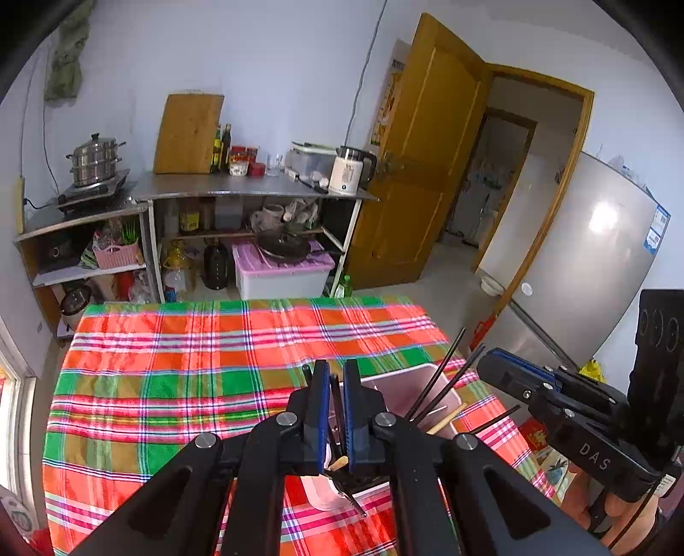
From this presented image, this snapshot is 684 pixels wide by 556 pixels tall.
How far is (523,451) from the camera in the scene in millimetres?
320

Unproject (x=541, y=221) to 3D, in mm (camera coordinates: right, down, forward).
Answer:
(2094, -804, 2037)

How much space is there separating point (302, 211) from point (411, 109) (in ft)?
2.967

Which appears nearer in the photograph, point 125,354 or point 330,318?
point 125,354

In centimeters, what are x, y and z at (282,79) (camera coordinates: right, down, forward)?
(-31.4, -121.3, 105.2)

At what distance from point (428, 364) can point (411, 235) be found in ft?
5.643

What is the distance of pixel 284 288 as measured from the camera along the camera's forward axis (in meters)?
1.395

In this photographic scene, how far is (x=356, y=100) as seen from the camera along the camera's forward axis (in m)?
1.314

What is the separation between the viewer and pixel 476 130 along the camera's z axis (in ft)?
4.778

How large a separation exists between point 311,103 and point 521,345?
169.6 cm

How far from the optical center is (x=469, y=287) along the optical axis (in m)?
2.520

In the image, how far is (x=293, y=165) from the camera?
1.345 meters

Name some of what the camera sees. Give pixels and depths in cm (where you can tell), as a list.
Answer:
- wooden door (423, 163): 145.2 cm
- plaid tablecloth (171, 385): 29.6 cm
- silver fridge (590, 265)
- pale pink bin (421, 381)
- black chopstick (338, 402)

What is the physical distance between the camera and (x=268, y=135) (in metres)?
1.244

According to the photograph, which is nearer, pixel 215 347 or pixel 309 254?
pixel 215 347

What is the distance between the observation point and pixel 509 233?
2402mm

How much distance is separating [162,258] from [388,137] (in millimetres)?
1393

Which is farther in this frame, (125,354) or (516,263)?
(516,263)
